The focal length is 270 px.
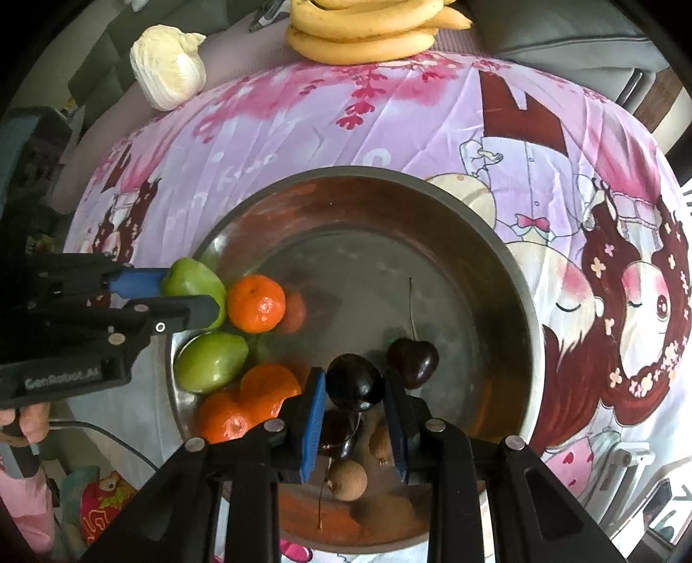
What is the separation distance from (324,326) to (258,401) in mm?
60

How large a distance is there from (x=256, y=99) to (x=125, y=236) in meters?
0.238

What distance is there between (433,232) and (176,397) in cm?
20.0

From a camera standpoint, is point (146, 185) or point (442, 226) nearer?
point (442, 226)

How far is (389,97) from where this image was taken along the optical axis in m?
0.181

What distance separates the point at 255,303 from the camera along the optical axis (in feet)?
0.477

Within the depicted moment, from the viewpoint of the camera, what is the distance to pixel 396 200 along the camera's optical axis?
0.461 feet

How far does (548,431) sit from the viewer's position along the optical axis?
115mm

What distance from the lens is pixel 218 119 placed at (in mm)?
231

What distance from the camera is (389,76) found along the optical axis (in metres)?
0.187

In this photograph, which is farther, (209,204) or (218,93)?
(218,93)

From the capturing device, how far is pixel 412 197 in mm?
133

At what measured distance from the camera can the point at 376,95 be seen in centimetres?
18.5

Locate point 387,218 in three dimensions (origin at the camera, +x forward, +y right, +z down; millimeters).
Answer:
(153, 22, -51)

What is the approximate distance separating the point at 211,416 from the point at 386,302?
0.130 metres

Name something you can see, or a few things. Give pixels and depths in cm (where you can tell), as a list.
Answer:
- green apple [190, 277]
- dark cherry [355, 381]: 10.7 cm
- steel bowl [510, 269]: 11.0 cm
- napa cabbage [169, 67]

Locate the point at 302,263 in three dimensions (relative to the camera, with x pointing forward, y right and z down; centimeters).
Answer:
(17.3, -3.2, -2.6)
